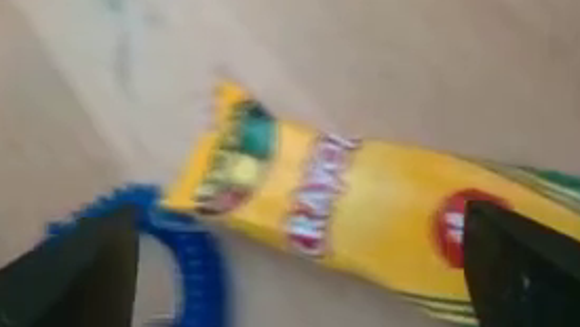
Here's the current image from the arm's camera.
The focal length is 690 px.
Q1. If I'm looking through this camera, how far away is the blue coil at 186,315?
A. 15.1 centimeters B. 9.3 centimeters
A1. A

Q2. The spot at pixel 216,11: how much farther than the yellow pack at 429,224?
A. 9.3 centimeters B. 17.1 centimeters C. 5.1 centimeters
A2. C

Q3. What's the distance from my viewpoint to the spot at pixel 568,319?
A. 8.2 centimeters B. 18.8 centimeters C. 28.5 centimeters D. 12.4 centimeters
A3. A

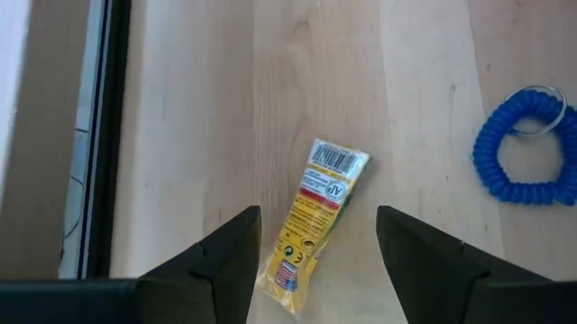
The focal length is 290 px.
Q4. If I'm looking through this camera, how far away is the spot at pixel 90,112?
A. 57.6 centimeters B. 27.6 centimeters
A4. B

Q5. The yellow packet at 314,220: how much farther than the spot at pixel 504,283?
A. 9.9 centimeters B. 5.0 centimeters C. 2.5 centimeters D. 19.7 centimeters
A5. A

Q6. What's the distance from my viewpoint to the spot at pixel 90,94?
A. 28.2 centimeters B. 14.7 centimeters C. 54.0 centimeters D. 7.7 centimeters
A6. A

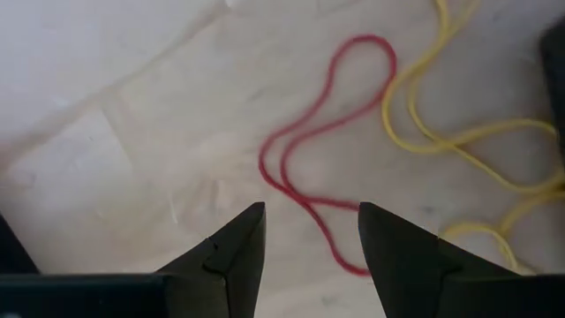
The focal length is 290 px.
Q7. If I'm looking through this camera, how far away is the desk at 116,116?
A. 31.3 centimeters B. 16.7 centimeters C. 4.8 centimeters D. 8.9 centimeters
A7. B

Q8. The spot at pixel 150,224: how much farther than the spot at pixel 519,228?
A. 1.5 centimeters B. 5.8 centimeters C. 3.0 centimeters
A8. B

Q9. What's the distance from my viewpoint to the spot at pixel 239,84?
A. 63.4 centimeters B. 14.2 centimeters C. 6.7 centimeters D. 30.0 centimeters
A9. B

